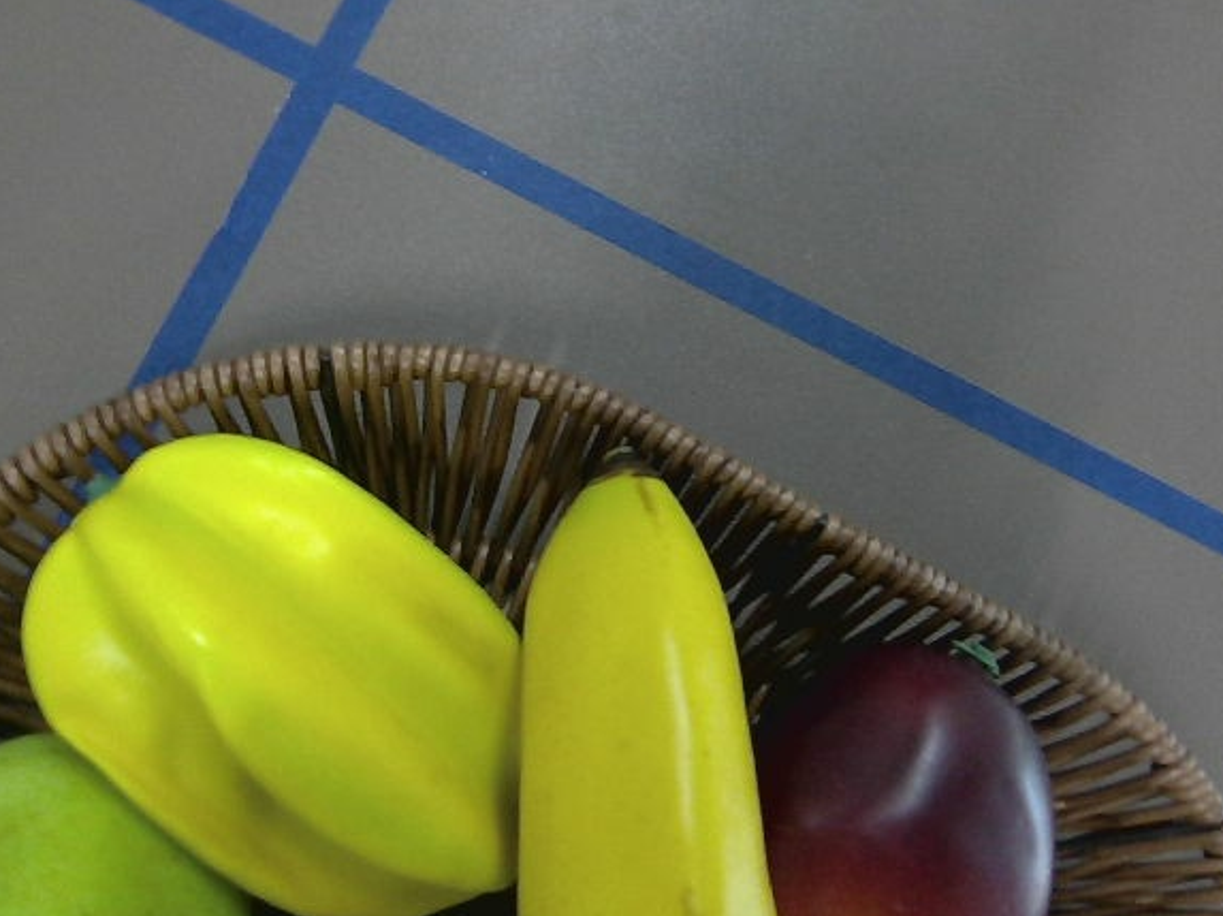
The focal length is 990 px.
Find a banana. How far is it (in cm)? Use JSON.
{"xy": [641, 814], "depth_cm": 12.5}
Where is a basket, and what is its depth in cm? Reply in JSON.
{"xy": [474, 440], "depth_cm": 19.2}
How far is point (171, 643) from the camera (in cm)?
14.6
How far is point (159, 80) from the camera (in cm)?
22.2
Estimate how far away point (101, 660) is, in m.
0.149
